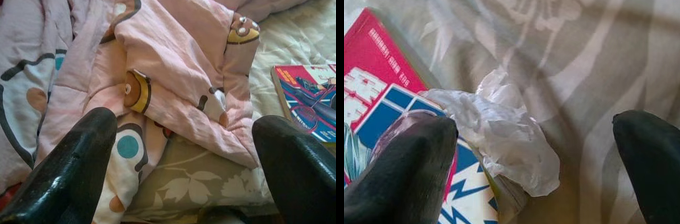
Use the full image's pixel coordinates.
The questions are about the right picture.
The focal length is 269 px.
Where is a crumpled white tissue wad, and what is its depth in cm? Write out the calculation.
Position in the image: (504, 132)
Edges: (477, 151), (526, 109)
Size in the image = √((526 − 477)² + (151 − 109)²) = 65 px
True size ≈ 3.2 cm
Depth = focal length × true size / size in the image = 269 × 3.2 / 65 = 13.2 cm
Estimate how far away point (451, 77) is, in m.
0.15
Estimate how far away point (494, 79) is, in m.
0.14
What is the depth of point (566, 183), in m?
0.13
